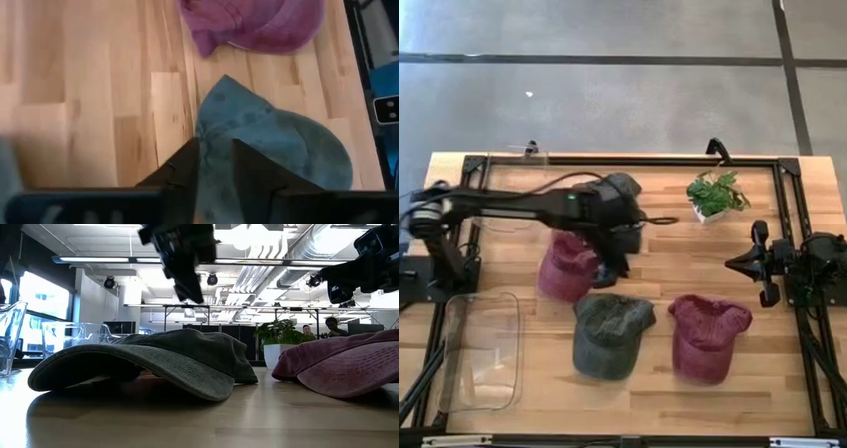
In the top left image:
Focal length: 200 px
- gripper move toward the maroon cap seen at x=256, y=25 (cm): right by 6 / up by 7 / forward by 19
- lateral correction for the green cap seen at x=274, y=149 (cm): right by 7
- tool tip to the green cap seen at x=274, y=149 along axis (cm): 9
